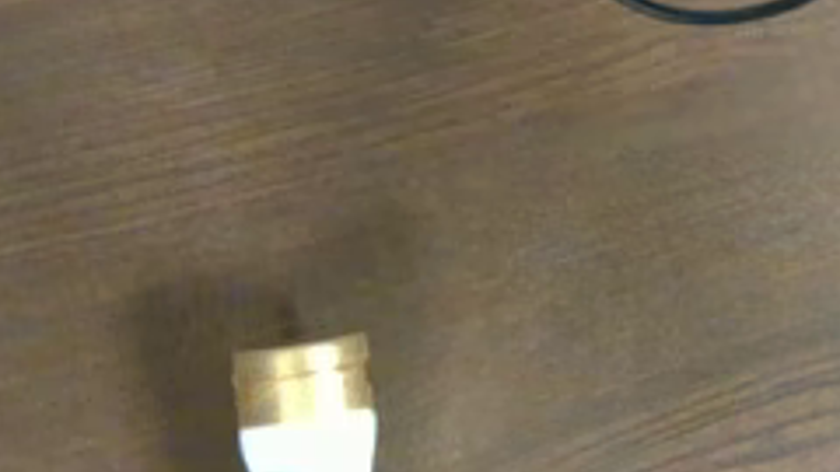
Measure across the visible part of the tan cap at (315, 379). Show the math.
True span: about 4.5 cm
Endpoints: (235, 392), (367, 372)
Apparent span = sqrt((367 - 235)^2 + (392 - 372)^2) = 134 px
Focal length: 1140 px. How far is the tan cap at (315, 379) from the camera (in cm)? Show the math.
Depth = focal length * true span / apparent span = 1140 * 4.5 / 134 = 38.3 cm
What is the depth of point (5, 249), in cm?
43.8
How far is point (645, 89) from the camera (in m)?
0.497
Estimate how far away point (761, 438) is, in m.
0.461
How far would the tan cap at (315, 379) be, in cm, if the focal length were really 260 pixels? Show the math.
Depth = focal length * true span / apparent span = 260 * 4.5 / 134 = 8.7 cm
